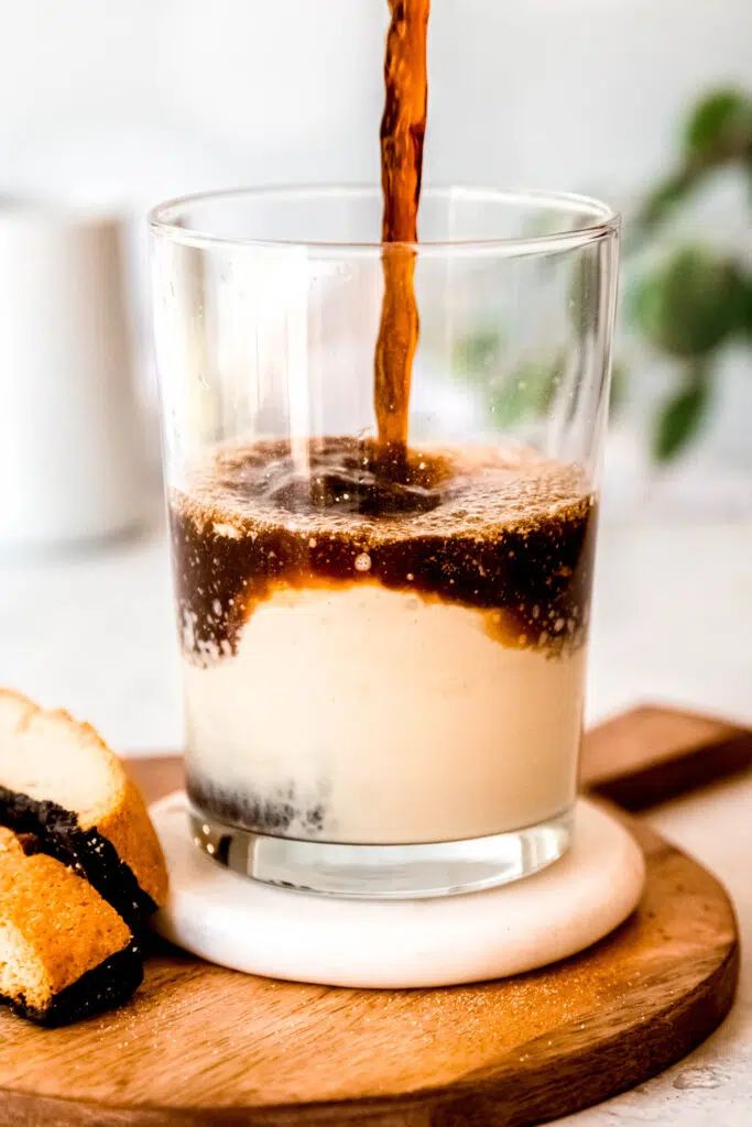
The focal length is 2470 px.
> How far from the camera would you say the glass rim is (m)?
roughly 0.460m
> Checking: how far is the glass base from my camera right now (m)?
roughly 0.429m
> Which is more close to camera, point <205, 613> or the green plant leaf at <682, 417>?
point <205, 613>
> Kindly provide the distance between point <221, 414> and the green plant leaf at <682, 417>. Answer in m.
roughly 0.398m
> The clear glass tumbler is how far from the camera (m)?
roughly 0.412m
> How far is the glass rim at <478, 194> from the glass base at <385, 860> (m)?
roughly 0.126m
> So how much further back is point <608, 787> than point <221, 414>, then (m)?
roughly 0.096m
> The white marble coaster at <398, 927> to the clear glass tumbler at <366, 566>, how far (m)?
roughly 0.062m
